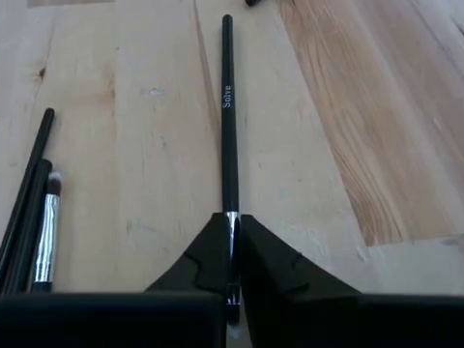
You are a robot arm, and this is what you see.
Operator: To slide the slim shaft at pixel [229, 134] horizontally in the image until it touches the silver ferrule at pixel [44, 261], which way does the slim shaft move, right or left?
Robot: Left.
Operator: With respect to the silver ferrule, does a rightward slide of the gripper in the camera image move it away from it or toward it?
Robot: Away from it.
